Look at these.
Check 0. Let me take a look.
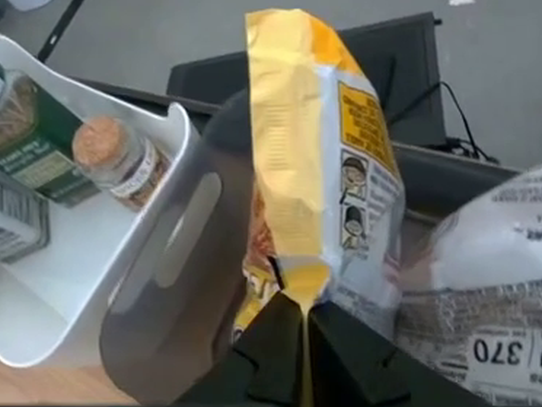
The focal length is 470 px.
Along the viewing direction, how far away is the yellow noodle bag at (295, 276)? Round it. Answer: 10 centimeters
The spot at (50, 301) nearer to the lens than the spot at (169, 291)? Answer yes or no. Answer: no
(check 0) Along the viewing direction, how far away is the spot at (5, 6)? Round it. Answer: 211 centimeters
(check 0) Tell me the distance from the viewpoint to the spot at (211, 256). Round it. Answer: 24 centimeters
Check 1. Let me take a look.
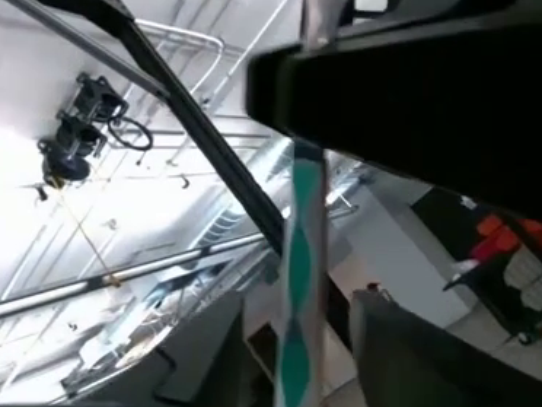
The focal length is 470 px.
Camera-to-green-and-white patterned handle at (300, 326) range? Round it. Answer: 10 centimeters
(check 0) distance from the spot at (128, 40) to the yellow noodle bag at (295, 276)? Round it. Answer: 183 centimeters
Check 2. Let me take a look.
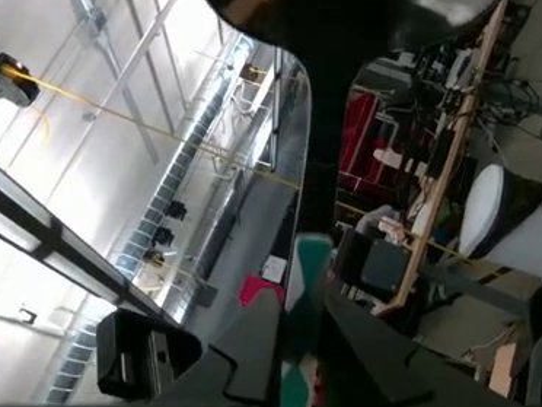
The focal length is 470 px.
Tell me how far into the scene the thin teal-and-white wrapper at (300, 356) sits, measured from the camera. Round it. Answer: 10 centimeters
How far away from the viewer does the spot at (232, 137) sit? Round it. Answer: 516 centimeters
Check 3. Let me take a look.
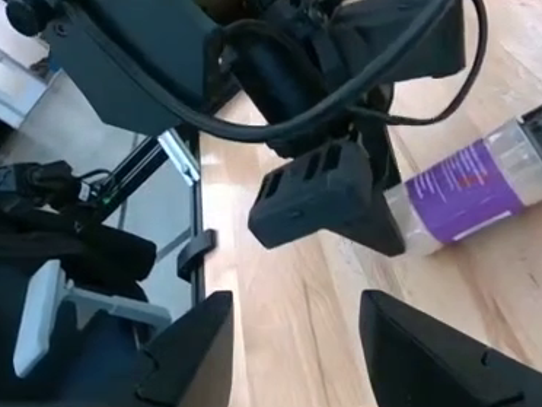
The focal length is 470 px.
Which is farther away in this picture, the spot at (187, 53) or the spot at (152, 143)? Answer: the spot at (152, 143)
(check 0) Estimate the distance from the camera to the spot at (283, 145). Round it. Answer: 10 centimeters
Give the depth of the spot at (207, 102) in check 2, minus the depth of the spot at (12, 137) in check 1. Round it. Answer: 232 centimeters
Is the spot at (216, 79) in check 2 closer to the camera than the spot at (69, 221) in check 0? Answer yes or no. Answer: no
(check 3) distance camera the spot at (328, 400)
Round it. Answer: 30 centimeters
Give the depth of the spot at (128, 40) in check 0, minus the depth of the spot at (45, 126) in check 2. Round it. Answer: -118 centimeters
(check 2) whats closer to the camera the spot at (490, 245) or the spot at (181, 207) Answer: the spot at (490, 245)
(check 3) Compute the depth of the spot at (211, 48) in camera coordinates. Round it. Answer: 16 centimeters
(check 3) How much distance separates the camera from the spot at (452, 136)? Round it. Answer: 35 centimeters
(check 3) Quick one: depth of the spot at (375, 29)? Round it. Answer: 22 centimeters
